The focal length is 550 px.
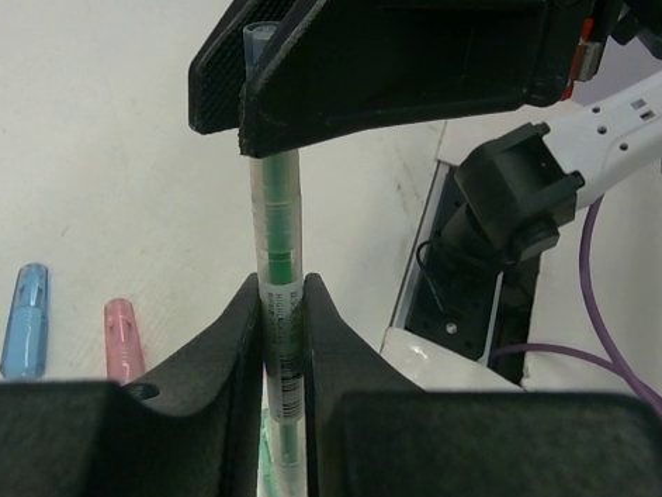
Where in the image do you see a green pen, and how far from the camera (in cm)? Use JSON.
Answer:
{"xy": [278, 228], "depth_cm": 11.8}

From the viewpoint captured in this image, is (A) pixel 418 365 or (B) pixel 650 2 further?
(A) pixel 418 365

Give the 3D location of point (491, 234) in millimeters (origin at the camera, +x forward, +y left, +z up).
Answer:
(415, -120, 11)

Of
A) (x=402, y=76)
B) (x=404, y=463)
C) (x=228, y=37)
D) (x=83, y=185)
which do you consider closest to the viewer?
(x=404, y=463)

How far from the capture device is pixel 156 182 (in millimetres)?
473

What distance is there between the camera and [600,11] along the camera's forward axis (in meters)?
0.127

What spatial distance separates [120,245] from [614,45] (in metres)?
0.573

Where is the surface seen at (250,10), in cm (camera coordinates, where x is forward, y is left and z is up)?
(9.2, 1.4, 4.1)

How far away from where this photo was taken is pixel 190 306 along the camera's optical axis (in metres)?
0.429

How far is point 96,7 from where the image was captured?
21.71 inches

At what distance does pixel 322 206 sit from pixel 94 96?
0.779 ft

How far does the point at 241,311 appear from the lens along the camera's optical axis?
113 millimetres

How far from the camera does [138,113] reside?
0.503m

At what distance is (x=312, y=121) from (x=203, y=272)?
36.6cm

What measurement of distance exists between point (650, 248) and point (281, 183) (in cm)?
61.1

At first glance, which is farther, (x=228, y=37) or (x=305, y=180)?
(x=305, y=180)

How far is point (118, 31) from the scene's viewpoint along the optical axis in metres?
0.544

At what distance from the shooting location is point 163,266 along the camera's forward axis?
438mm
